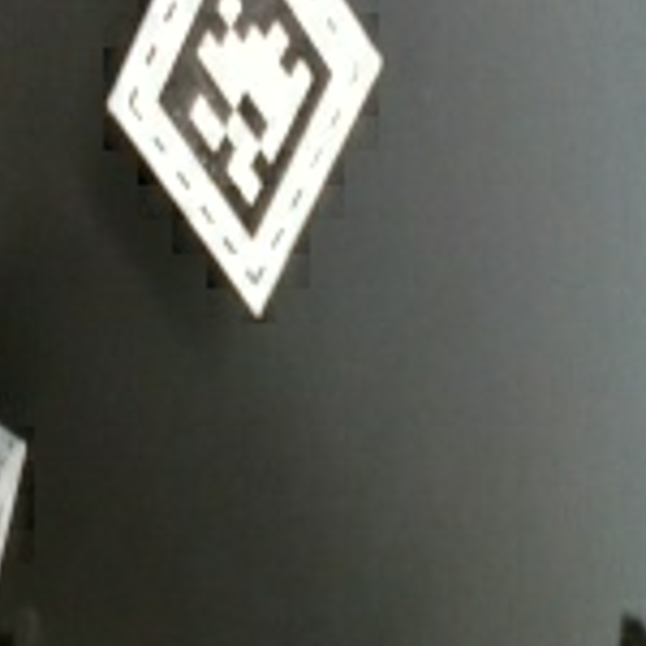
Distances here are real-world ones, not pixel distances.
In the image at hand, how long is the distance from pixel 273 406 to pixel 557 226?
2.51 inches

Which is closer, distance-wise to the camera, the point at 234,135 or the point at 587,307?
the point at 234,135

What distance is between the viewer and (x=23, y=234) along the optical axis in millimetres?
135

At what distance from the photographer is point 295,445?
0.486ft

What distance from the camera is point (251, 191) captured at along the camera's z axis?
0.11m

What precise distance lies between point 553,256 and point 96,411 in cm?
9.9

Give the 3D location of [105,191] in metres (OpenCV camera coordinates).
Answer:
(-0.044, -0.015, 0.135)

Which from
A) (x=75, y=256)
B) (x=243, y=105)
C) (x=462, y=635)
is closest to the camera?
(x=243, y=105)

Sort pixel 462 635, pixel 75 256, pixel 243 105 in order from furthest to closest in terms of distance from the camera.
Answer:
pixel 462 635, pixel 75 256, pixel 243 105

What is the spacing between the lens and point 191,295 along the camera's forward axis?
0.14 meters

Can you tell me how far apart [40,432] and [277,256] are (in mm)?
64

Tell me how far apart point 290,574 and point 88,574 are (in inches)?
1.76

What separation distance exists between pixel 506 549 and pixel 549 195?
0.05 meters

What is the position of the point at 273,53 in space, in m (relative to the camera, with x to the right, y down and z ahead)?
(-0.008, -0.024, 0.106)

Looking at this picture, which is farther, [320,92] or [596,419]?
[596,419]

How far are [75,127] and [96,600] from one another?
0.194ft

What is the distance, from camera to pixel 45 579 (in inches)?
5.79

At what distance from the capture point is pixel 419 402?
0.490 ft

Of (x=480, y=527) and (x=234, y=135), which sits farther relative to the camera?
(x=480, y=527)

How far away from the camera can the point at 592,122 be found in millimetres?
144

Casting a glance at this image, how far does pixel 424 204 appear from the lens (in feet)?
0.47

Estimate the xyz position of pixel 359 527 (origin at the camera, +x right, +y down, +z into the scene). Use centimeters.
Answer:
(0.8, 2.6, 15.3)

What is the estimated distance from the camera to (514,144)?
14.3cm
